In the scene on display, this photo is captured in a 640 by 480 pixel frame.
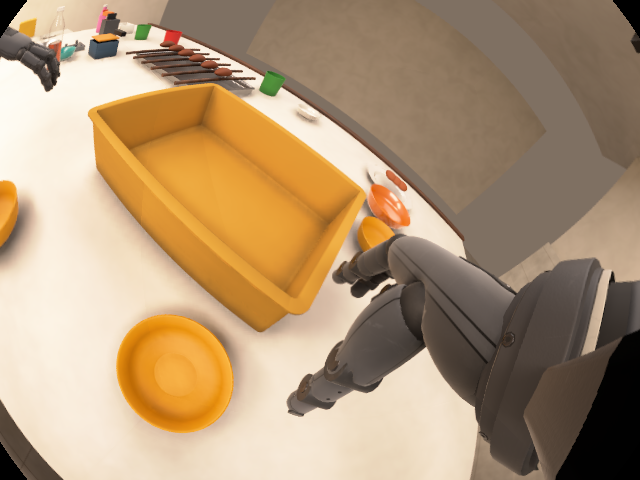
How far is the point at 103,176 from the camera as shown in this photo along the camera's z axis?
0.28m

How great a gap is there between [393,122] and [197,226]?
201.75 inches

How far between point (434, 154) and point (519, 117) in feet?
7.54

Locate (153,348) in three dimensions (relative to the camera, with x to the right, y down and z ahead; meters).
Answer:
(-0.208, 0.136, 0.209)

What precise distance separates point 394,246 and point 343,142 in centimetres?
98.1

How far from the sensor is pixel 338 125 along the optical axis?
3.639 ft

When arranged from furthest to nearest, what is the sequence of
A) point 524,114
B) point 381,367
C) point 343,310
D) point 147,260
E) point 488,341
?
1. point 524,114
2. point 343,310
3. point 147,260
4. point 381,367
5. point 488,341

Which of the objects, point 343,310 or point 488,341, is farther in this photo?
point 343,310

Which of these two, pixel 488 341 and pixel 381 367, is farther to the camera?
pixel 381 367

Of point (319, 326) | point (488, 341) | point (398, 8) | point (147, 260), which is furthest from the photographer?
point (398, 8)

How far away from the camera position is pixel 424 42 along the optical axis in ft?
9.95

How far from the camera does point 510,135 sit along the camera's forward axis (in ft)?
10.95

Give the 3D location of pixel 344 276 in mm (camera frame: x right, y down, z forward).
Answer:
(21, 31, 189)

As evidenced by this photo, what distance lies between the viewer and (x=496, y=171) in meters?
3.91

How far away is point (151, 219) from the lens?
0.860 ft

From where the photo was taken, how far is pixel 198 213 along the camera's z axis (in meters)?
0.37

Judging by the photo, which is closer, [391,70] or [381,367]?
[381,367]

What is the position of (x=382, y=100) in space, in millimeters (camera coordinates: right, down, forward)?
(1339, -2988, 4130)

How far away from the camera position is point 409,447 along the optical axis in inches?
11.72

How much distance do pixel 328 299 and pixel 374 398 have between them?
21.5 cm

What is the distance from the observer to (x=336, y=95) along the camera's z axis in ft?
14.45

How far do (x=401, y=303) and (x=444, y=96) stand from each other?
5242 mm

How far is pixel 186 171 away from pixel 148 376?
381mm
